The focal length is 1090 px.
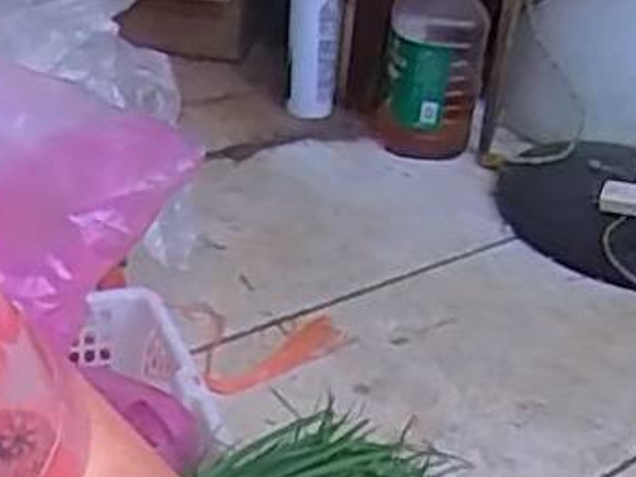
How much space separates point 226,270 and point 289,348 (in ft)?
0.675

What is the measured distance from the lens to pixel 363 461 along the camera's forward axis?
780 millimetres

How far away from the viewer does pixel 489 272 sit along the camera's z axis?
1.512 metres

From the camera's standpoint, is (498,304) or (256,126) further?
(256,126)

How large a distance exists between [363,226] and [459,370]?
35.5 centimetres

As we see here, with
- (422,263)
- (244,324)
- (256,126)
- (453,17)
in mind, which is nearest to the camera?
(244,324)

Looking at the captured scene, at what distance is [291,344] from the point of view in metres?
1.321

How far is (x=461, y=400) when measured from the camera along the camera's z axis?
4.053 feet

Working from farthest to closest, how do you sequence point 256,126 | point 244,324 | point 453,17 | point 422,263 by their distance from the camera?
point 256,126, point 453,17, point 422,263, point 244,324

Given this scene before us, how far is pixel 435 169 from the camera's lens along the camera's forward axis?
1.791 metres

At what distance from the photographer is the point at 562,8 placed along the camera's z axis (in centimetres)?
177.2

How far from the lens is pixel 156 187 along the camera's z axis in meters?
0.791

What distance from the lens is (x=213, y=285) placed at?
58.08 inches

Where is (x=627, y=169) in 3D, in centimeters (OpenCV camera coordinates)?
(48.9, -10.9, 169.8)

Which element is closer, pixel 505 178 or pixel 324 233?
pixel 324 233

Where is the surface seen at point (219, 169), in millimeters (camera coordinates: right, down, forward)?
(-155, -109, 1720)

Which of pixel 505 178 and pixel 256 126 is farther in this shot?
pixel 256 126

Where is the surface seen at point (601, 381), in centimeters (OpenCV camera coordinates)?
(34.9, 17.6, 133.6)

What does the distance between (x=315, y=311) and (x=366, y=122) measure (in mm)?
574

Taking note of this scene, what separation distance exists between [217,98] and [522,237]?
2.435 ft

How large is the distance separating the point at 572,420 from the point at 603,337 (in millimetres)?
219

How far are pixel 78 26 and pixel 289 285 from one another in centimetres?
46.9

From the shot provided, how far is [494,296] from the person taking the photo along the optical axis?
1.457 meters
